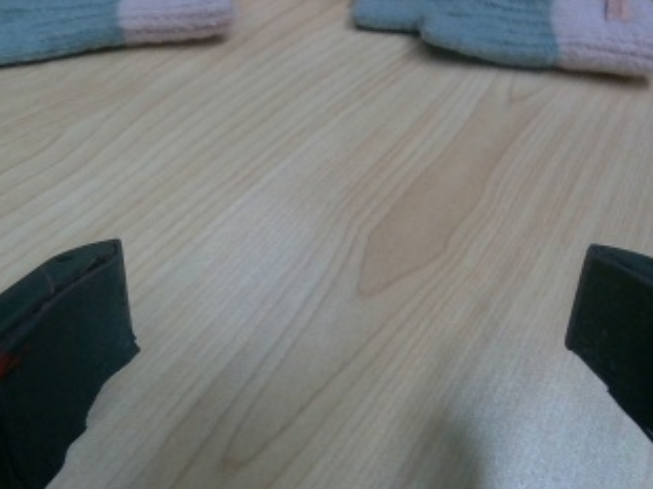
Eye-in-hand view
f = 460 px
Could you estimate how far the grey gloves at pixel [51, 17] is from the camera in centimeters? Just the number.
20.5
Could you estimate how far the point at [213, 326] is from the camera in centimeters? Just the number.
12.6
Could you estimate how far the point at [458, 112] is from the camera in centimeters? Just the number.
20.0
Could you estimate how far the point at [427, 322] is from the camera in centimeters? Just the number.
13.3
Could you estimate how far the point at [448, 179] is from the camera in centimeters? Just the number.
17.2
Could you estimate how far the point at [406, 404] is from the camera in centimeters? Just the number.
11.7
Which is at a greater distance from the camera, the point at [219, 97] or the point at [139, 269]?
point at [219, 97]
